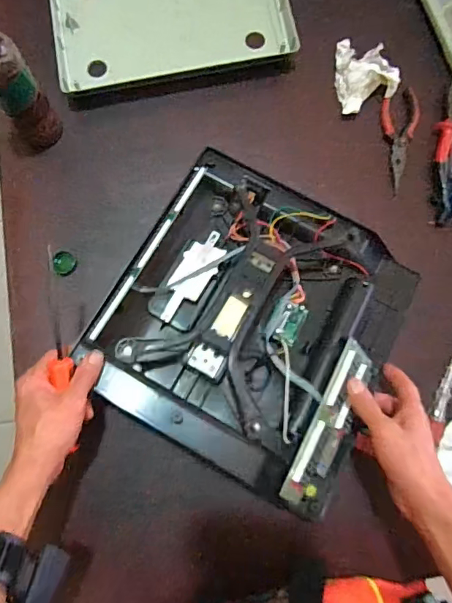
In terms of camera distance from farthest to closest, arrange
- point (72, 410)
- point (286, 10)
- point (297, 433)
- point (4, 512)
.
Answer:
point (286, 10)
point (297, 433)
point (72, 410)
point (4, 512)

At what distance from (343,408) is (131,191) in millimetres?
393

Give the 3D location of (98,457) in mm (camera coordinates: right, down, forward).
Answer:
(-159, 191, 599)

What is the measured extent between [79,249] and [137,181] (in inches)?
4.98

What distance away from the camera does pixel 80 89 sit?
65.7 centimetres

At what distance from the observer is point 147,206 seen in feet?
2.163

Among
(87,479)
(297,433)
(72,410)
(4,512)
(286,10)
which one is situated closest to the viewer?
(4,512)

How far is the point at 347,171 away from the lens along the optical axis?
0.675 m

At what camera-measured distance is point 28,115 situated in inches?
24.07

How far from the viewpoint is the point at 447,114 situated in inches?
26.39

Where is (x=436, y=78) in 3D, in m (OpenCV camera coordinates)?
(0.296, -0.317, 0.686)

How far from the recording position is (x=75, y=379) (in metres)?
0.495

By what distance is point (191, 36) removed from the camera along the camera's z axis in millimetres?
706

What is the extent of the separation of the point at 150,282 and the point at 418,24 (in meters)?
0.548

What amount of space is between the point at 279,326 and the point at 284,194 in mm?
173

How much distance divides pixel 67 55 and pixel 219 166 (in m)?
0.301

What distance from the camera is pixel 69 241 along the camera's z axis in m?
0.644

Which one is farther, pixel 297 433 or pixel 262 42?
pixel 262 42

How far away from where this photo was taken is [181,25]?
27.90 inches

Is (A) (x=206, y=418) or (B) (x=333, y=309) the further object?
(B) (x=333, y=309)

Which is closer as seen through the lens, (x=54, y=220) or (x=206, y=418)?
(x=206, y=418)

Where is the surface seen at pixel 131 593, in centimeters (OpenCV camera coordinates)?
(-11.6, 34.7, 59.9)

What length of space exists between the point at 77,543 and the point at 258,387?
28.5 centimetres
